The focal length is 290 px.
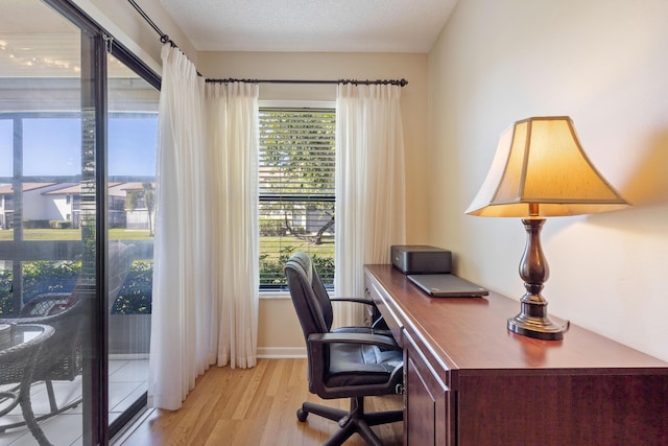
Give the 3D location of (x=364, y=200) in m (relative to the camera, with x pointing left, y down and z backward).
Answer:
(-0.25, -0.18, -2.37)

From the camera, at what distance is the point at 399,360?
1.48 m

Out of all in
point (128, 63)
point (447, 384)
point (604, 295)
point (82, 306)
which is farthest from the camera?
point (128, 63)

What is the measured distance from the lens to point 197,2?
6.38 ft

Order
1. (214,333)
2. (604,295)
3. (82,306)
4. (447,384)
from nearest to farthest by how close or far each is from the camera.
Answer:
(447,384), (604,295), (82,306), (214,333)

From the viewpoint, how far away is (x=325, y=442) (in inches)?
62.4

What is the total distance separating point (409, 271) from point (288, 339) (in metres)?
1.29

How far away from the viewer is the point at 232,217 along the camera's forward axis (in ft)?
7.75

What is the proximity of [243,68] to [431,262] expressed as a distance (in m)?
2.16

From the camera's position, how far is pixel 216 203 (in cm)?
239

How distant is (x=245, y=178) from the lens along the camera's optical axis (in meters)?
2.36

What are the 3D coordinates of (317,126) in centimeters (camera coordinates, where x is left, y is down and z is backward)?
(14, -83, -255)

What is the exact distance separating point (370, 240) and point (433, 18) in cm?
167

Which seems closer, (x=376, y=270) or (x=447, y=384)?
(x=447, y=384)

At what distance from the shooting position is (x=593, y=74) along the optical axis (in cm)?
94

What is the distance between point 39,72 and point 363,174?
1860 mm

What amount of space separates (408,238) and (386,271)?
559 mm

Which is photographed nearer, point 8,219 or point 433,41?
point 8,219

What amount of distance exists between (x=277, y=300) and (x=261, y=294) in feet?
0.48

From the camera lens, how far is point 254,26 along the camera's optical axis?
2.18m

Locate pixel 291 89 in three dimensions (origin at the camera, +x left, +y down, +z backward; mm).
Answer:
(356, -1125, -2479)

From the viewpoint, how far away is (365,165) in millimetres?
2363

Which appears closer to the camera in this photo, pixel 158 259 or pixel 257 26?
pixel 158 259
